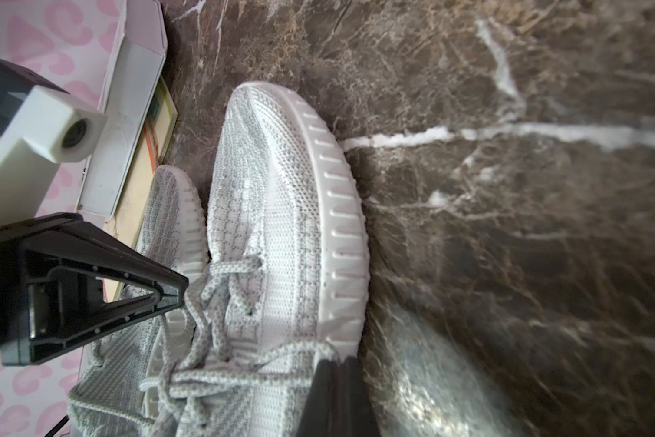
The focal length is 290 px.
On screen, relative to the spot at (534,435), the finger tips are higher.
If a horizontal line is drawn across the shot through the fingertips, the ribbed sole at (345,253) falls above it.
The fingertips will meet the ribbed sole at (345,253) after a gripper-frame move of 0.4 cm to the right, 2.0 cm up and 3.6 cm forward.
